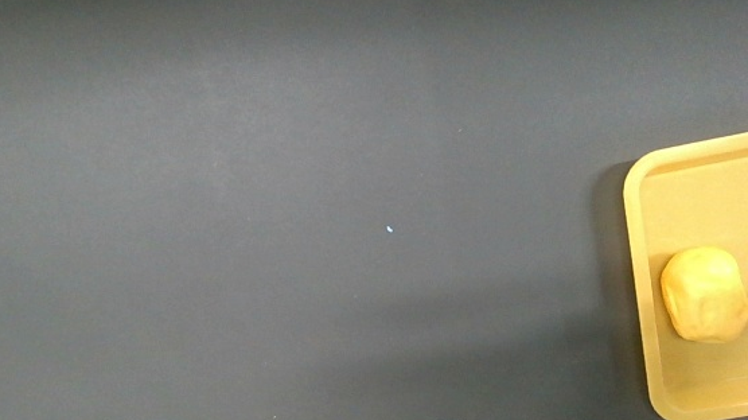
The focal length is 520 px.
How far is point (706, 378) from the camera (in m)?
0.50
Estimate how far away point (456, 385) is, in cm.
52.1
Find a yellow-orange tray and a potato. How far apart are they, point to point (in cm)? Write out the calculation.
Yellow-orange tray: at (686, 193), depth ~ 48.7 cm
Potato: at (701, 280), depth ~ 45.6 cm
Offset in the image plane ~ 8.2 cm
Depth offset = 48.7 - 45.6 = 3.1 cm
Total distance = sqrt(offset in the image plane**2 + depth offset**2) = sqrt(8.2**2 + 3.1**2) = 8.8 cm
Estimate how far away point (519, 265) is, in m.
0.51
